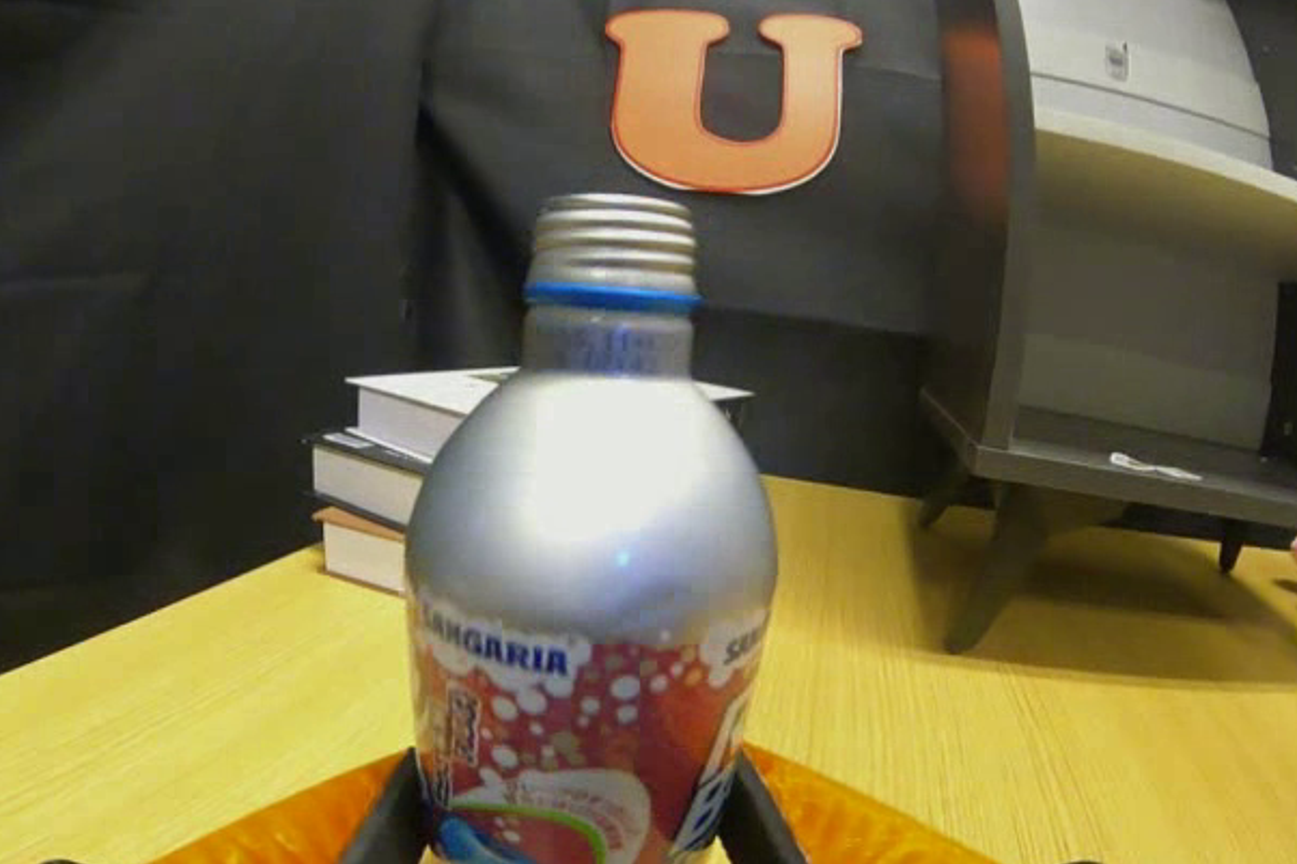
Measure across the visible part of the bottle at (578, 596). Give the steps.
Physical size ~ 5.2 cm
Opposite edges: (408, 596), (770, 596)
Size in the image = 770 - 408 = 362 px
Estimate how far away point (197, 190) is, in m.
0.570
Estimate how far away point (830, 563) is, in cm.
45.3
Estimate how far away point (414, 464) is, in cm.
35.5
